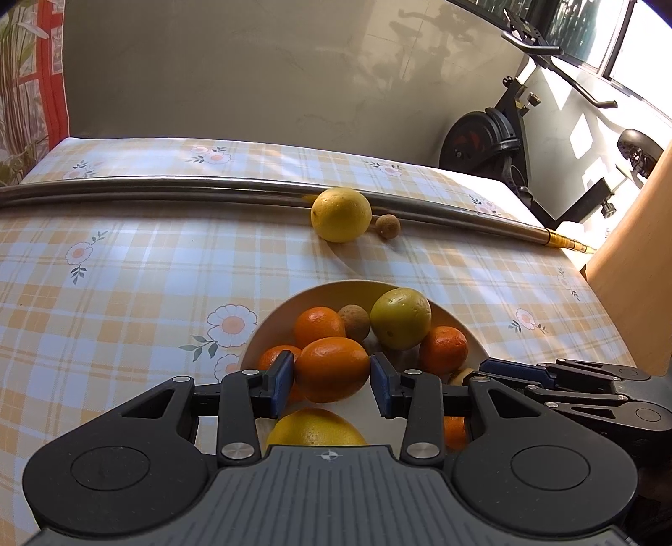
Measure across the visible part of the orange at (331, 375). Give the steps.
Actual size ≈ 3.1 cm
Edge pixels: (328, 402), (336, 336)
Size in the image = sqrt((336 - 328)^2 + (402 - 336)^2) = 66 px
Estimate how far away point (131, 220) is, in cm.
27.7
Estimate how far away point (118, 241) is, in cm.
25.5
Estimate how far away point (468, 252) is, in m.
0.37
